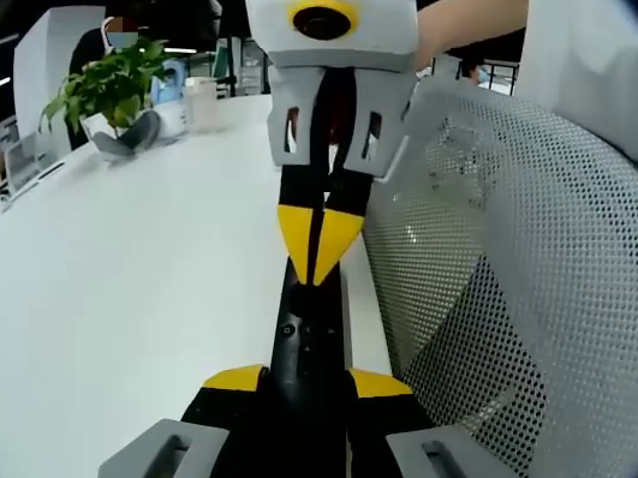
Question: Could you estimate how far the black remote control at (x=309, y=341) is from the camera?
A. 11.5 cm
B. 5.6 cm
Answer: A. 11.5 cm

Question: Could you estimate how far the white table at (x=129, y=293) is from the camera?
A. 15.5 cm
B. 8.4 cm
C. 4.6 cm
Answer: A. 15.5 cm

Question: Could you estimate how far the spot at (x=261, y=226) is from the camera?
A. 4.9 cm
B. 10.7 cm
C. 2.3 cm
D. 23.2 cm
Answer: D. 23.2 cm

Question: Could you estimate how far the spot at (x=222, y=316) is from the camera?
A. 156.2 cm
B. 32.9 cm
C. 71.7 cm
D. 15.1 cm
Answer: D. 15.1 cm

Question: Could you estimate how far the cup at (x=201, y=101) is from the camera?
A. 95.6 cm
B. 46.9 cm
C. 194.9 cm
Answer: B. 46.9 cm

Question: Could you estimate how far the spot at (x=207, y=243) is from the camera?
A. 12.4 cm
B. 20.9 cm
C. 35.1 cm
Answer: B. 20.9 cm

